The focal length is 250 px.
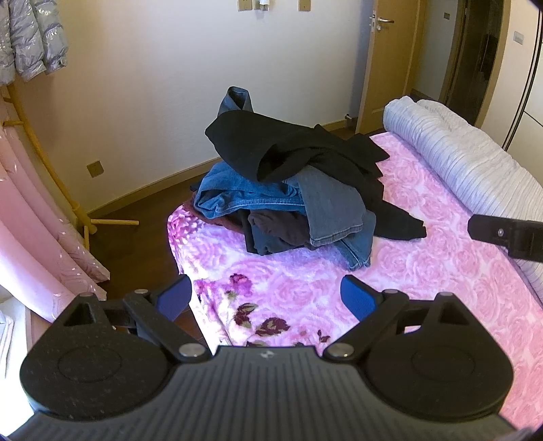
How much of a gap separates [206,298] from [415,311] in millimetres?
384

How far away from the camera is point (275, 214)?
39.8 centimetres

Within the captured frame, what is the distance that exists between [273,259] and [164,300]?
0.349m

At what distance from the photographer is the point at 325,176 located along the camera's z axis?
387 mm

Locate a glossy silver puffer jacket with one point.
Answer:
(31, 37)

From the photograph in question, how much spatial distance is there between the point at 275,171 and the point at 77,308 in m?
0.299

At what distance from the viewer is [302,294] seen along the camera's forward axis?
42.5 centimetres

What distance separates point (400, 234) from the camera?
1.524 feet

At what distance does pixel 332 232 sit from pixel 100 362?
0.373m

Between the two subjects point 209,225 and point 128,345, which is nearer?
point 128,345

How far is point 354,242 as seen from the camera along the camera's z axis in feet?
1.430

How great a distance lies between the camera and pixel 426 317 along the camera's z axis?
0.234 ft

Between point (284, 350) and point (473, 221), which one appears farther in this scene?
point (473, 221)

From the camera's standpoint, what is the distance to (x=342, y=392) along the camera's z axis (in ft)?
0.150

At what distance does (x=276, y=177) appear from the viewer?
34.3 cm

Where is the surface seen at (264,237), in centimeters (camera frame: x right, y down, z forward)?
(-1.1, 2.6, 41.9)

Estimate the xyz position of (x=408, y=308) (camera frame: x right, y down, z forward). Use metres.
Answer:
(0.054, 0.034, 0.084)

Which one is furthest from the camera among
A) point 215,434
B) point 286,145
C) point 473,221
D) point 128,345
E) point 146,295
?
point 286,145

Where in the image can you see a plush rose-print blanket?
(424,271)
